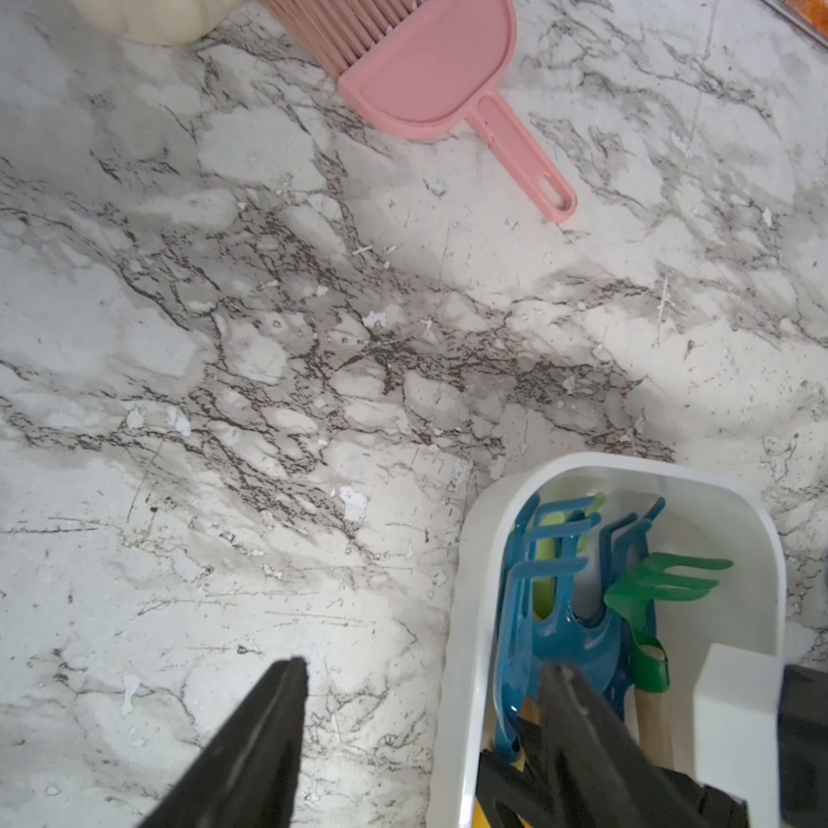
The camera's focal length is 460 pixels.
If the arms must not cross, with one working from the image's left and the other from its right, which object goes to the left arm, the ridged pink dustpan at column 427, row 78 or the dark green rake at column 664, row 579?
the ridged pink dustpan
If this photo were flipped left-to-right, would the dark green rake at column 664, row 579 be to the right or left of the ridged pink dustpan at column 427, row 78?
left
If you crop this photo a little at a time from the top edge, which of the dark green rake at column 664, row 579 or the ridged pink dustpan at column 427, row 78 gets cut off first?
the ridged pink dustpan
